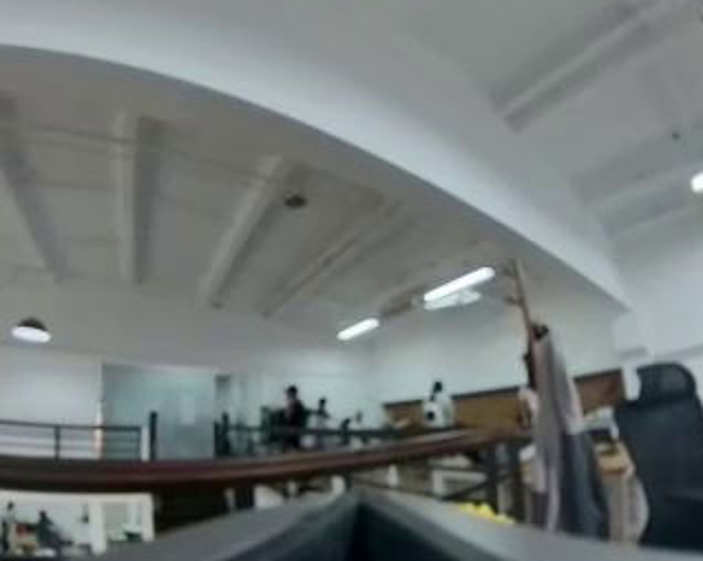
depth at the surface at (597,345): 4.37 metres.
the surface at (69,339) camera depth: 4.64 metres.
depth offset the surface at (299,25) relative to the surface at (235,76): 0.42 metres.
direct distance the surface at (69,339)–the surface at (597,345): 8.60 metres.
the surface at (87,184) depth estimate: 3.34 metres.
